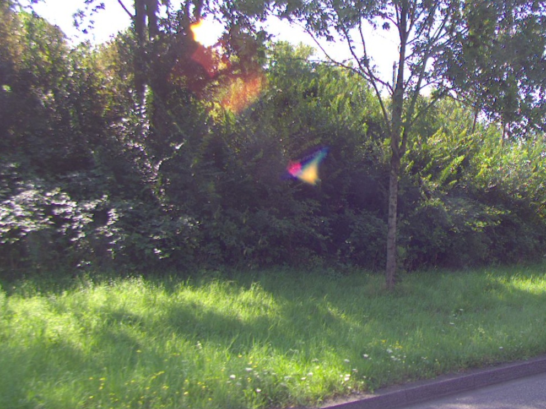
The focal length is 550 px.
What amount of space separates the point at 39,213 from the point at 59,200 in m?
0.53

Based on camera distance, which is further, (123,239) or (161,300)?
(123,239)

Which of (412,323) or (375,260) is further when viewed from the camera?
(375,260)

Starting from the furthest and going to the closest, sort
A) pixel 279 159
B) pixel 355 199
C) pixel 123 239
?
pixel 355 199 > pixel 279 159 > pixel 123 239

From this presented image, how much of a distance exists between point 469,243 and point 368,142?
3.90 metres

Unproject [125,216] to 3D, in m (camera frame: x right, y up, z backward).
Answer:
(-2.73, -0.22, -10.85)

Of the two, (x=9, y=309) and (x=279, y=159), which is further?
(x=279, y=159)

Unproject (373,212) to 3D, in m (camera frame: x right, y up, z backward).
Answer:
(2.73, -0.20, -14.55)

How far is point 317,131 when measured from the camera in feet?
46.5

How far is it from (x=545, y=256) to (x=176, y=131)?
12.0 meters

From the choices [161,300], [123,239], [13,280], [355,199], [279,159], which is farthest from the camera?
[355,199]

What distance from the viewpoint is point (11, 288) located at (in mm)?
8951

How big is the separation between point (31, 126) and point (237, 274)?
6.61 metres

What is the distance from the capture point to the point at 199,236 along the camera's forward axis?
11.7 m

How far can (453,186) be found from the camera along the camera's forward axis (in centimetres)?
1734

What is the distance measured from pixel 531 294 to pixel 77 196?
9719 mm

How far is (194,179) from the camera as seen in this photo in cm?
1220

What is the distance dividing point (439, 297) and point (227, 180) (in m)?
5.54

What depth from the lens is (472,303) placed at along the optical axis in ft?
32.0

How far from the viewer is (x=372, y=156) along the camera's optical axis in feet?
50.2

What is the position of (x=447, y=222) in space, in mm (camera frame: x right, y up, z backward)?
(4723, -439, -14318)

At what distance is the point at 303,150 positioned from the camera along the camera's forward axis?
14.5 metres

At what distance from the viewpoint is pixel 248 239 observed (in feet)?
40.7
